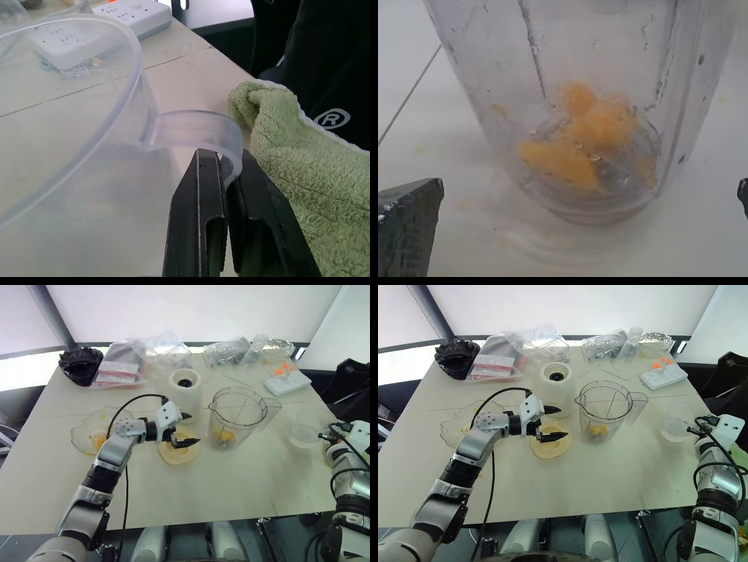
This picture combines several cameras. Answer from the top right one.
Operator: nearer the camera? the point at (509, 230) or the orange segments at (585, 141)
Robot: The orange segments at (585, 141) is closer.
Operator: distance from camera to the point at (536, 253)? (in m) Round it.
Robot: Its depth is about 0.21 metres.
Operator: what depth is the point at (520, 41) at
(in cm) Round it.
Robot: Around 13 centimetres.
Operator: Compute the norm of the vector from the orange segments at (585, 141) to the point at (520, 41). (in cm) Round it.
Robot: ~5 centimetres
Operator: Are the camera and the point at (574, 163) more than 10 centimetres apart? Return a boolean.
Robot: True
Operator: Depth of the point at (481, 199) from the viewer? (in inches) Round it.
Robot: 9 inches.
